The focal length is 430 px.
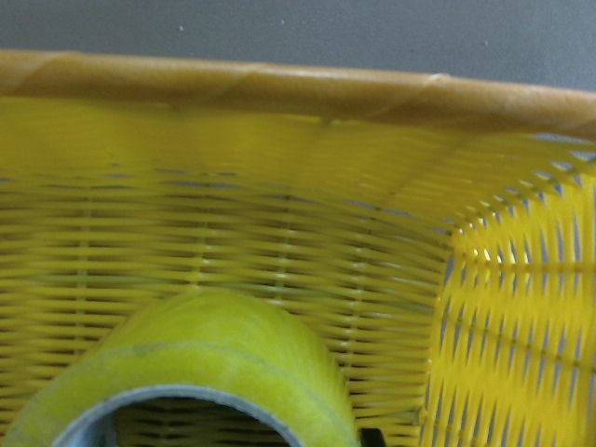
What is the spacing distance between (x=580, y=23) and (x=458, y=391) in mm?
152

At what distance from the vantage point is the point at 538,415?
0.14m

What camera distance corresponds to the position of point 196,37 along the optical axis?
0.16 meters

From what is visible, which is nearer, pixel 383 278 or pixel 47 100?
pixel 47 100

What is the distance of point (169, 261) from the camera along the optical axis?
160mm

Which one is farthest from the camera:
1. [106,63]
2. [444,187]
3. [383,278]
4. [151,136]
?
[383,278]

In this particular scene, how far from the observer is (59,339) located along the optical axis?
0.16 metres

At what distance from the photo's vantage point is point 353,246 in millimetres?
165

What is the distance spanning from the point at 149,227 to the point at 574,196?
0.14m

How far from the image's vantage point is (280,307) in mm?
161

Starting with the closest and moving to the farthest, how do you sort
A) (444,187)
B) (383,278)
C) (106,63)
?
1. (106,63)
2. (444,187)
3. (383,278)

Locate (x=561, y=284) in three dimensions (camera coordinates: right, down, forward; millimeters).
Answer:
(81, 19, 133)

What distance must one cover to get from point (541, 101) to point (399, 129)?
3.5 centimetres

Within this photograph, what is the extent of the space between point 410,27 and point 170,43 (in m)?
0.09

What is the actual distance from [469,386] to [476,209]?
6.6 cm

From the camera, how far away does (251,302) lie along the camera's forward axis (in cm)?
14.8

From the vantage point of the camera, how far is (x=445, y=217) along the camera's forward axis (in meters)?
0.16

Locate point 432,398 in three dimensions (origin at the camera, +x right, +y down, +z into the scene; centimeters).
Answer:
(5.3, 7.0, 17.1)

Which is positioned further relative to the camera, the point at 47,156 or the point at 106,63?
the point at 47,156

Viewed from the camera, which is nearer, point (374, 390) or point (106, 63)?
point (106, 63)

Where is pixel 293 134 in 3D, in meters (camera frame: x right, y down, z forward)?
(-0.001, -0.024, 0.118)

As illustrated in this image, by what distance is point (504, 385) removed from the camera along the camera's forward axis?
0.15 metres

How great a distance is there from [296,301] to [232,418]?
5.2 cm
